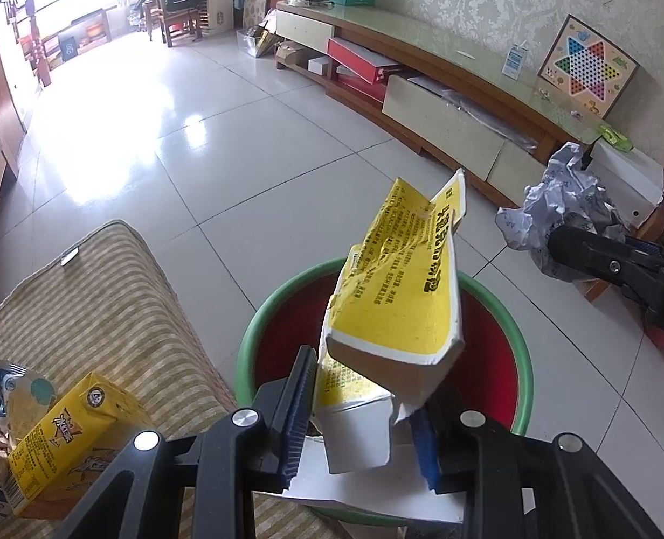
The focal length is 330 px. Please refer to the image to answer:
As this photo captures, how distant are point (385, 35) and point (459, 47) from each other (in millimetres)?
263

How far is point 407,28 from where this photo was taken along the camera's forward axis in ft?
3.27

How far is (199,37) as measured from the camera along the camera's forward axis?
2.08m

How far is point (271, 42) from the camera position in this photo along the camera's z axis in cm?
164.5

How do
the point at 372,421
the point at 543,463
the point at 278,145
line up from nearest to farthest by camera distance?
the point at 543,463
the point at 372,421
the point at 278,145

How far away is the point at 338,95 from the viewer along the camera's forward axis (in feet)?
4.28

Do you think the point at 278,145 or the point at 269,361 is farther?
the point at 278,145

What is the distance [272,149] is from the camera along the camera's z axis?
110.6 centimetres

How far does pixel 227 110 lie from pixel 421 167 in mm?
867

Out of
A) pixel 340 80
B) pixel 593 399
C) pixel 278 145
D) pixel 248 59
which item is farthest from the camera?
pixel 248 59

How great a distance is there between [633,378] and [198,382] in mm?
1120

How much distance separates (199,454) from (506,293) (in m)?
0.90

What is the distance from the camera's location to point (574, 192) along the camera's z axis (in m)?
0.12

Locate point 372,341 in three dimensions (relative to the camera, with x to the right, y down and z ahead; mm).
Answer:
(9, 17, 76)

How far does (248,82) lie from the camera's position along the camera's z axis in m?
1.46

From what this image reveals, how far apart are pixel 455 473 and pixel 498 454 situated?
11 mm

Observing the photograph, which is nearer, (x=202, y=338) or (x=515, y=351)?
(x=515, y=351)

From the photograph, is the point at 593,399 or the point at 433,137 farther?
the point at 433,137

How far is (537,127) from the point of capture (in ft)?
2.32

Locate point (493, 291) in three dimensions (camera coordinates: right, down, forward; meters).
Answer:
(0.429, 0.057, 0.810)

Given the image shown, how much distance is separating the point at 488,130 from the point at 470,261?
0.40 metres

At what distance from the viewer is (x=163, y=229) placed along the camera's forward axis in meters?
0.88

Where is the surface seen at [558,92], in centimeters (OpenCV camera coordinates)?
(74.6, -60.8, 80.4)
